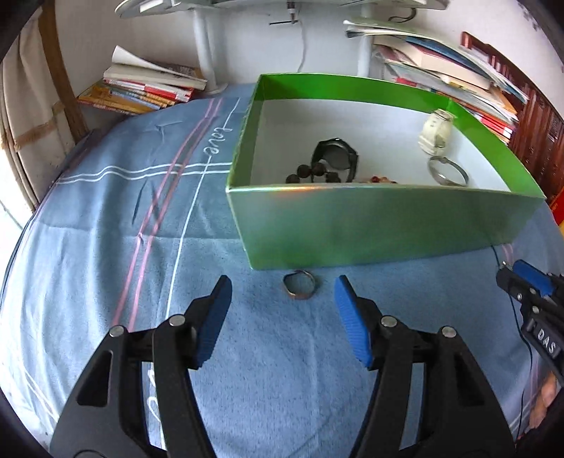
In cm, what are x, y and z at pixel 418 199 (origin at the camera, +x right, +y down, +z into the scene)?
(6.4, -1.1, 8.7)

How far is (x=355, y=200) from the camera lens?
8.9cm

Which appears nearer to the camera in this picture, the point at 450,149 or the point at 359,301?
the point at 359,301

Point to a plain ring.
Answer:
(299,283)

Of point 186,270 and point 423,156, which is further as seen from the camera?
point 423,156

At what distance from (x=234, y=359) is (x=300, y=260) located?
0.239 feet

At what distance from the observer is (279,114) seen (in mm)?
245

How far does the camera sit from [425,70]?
21.9 centimetres

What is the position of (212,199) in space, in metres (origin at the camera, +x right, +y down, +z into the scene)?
(-0.061, -0.021, 0.186)

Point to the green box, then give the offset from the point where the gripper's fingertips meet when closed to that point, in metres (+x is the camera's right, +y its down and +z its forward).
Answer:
(384,225), offset (0.053, -0.034, -0.027)

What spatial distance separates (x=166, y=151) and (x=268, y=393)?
0.282m

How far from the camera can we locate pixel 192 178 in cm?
20.6

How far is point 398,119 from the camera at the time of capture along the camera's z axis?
240mm

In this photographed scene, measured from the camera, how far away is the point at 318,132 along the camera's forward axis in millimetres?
244

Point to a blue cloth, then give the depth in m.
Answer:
(105, 218), 0.175 m

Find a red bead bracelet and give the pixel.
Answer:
[382,180]

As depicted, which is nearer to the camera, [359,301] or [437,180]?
[359,301]

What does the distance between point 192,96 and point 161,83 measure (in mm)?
72

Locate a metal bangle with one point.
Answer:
[448,172]

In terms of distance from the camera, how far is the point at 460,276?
0.126 m

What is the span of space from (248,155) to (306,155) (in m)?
0.109

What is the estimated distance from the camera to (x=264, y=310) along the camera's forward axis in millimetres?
126

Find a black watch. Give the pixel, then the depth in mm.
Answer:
[335,158], 193 mm
